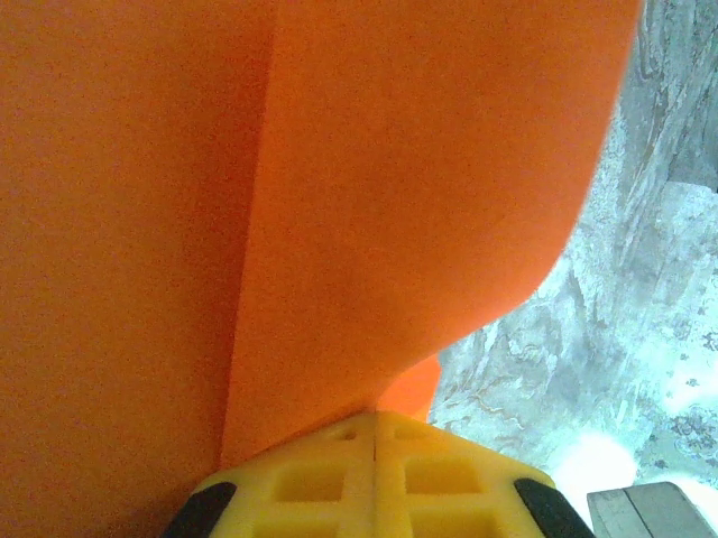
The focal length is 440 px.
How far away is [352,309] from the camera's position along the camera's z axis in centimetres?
7.6

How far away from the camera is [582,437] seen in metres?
0.248

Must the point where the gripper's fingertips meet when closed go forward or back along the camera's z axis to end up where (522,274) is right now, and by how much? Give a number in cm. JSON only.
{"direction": "forward", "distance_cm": 3.0}

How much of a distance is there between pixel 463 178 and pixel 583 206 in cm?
7.8

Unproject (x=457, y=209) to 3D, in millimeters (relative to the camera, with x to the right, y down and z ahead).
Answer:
(19, -12, 90)

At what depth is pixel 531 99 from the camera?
0.100m

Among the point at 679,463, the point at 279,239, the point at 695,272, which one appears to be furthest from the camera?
the point at 679,463

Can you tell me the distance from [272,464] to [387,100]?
59 millimetres

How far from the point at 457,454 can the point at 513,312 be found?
0.069 metres

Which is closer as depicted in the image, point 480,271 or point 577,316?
point 480,271

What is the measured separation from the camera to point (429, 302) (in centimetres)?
9.1

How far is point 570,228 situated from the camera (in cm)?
14.0

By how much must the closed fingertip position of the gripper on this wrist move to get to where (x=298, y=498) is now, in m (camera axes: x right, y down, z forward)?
(-0.012, 0.001, -0.025)

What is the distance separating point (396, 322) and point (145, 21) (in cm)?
6.1

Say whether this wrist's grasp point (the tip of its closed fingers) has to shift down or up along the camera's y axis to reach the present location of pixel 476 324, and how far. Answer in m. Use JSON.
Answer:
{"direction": "up", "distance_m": 0.021}

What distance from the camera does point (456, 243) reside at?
0.305ft

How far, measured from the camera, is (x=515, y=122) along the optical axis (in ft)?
0.320

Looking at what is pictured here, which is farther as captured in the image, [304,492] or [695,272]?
[695,272]

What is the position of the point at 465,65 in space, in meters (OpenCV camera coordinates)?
(0.018, -0.036, 0.077)

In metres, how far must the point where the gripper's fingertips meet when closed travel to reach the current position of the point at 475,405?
0.049

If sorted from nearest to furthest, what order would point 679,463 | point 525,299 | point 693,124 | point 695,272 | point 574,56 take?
point 574,56 < point 525,299 < point 693,124 < point 695,272 < point 679,463

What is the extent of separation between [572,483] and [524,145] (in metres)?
0.243

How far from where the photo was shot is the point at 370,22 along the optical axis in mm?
61

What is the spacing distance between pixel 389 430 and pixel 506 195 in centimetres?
6.0

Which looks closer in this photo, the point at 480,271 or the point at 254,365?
the point at 254,365

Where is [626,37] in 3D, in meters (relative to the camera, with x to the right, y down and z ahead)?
(0.079, -0.070, 0.131)

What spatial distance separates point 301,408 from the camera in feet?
0.245
